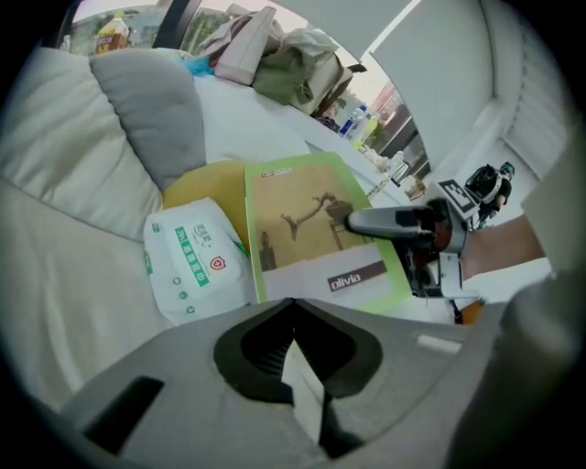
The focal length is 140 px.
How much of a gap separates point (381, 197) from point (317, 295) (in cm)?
122.5

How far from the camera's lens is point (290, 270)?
137 millimetres

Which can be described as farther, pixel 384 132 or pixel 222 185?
pixel 384 132

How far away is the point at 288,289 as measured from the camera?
0.129m

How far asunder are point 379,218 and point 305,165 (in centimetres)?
13.4

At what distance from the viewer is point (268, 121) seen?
13.12 inches

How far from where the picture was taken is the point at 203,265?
0.136 m

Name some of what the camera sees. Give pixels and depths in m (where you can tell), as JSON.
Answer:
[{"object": "book", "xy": [311, 233], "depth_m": 0.151}, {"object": "grey pillow", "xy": [151, 120]}]

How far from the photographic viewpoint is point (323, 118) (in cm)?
61.5

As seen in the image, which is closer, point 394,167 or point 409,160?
point 394,167

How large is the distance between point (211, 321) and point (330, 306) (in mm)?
73

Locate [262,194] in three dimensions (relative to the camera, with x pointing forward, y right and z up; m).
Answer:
(0.179, -0.041, 0.050)

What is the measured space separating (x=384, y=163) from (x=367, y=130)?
0.257 meters

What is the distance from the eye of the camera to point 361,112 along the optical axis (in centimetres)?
51.5

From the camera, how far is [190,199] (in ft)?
0.670

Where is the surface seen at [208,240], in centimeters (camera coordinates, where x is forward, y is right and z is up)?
(15.4, -10.4, -1.1)

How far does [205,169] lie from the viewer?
251 millimetres

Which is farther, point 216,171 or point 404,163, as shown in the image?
point 404,163
